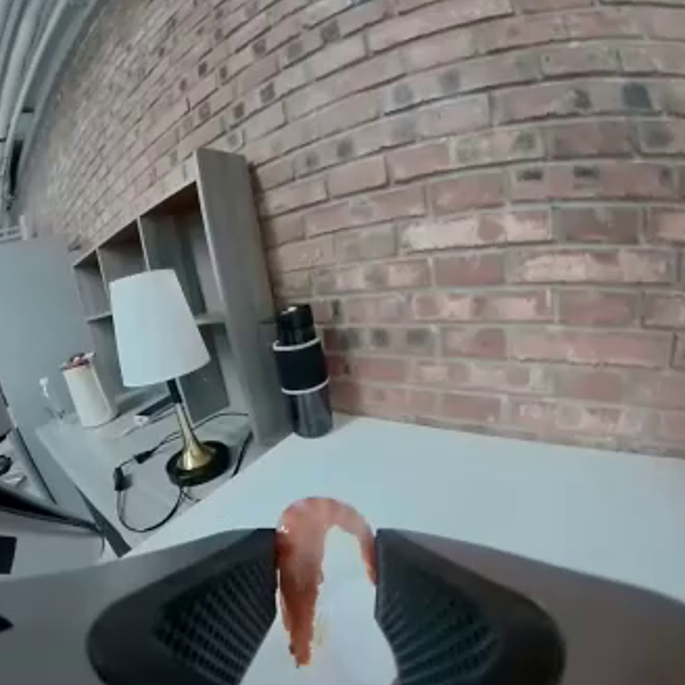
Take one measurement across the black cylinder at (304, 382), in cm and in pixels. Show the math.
Real size ≈ 24.6 cm
Edges: (290, 306), (315, 435)
Size in pixels = √((315 - 290)² + (435 - 306)²) = 131 px
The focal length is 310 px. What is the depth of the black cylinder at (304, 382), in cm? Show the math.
Distance from the camera = focal length × real size / size in pixels = 310 × 24.6 / 131 = 58.2 cm
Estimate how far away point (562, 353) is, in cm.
40.0
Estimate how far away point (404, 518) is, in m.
0.375
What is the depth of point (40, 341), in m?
1.155
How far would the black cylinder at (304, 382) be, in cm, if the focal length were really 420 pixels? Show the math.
Distance from the camera = focal length × real size / size in pixels = 420 × 24.6 / 131 = 78.9 cm
